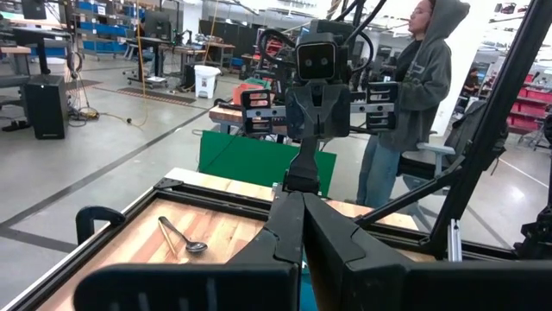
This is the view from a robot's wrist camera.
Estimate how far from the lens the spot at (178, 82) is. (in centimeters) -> Around 549.8 centimeters.
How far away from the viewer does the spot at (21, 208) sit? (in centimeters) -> Close to 188.9 centimeters.
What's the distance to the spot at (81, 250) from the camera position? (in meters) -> Roughly 0.516 meters from the viewpoint.
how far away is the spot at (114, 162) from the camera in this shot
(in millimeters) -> It's about 2669 millimeters away.
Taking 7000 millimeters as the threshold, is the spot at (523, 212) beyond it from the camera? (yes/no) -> no
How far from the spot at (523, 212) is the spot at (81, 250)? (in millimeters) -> Somewhere around 3947 millimeters.
